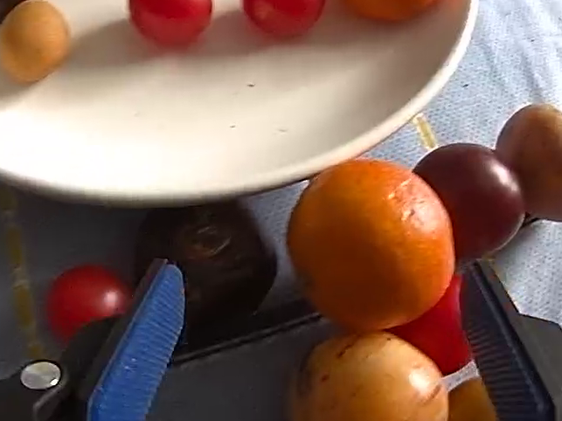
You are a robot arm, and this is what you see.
Prompt: Of the white plate and the orange @ (369, 230), which one is farther from the camera?
Response: white plate

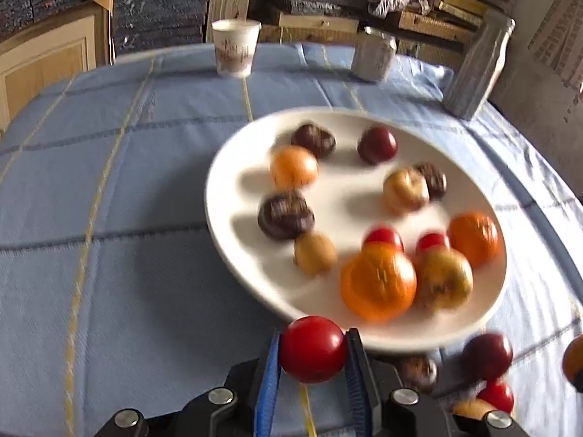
Prompt: Of the orange @ (379, 279) and the white plate, which one is farther from the camera?
Response: white plate

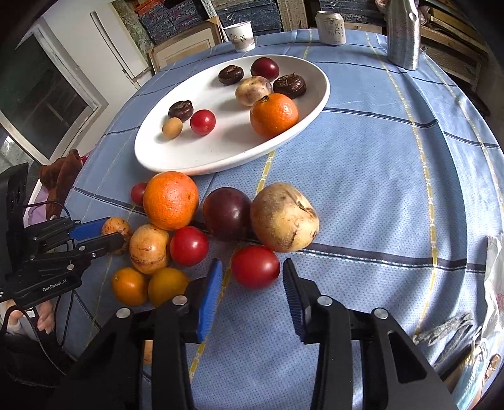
Prompt: Of the tangerine @ (273, 114) and the red tomato @ (254, 265), which one is farther from the camera?
Response: tangerine

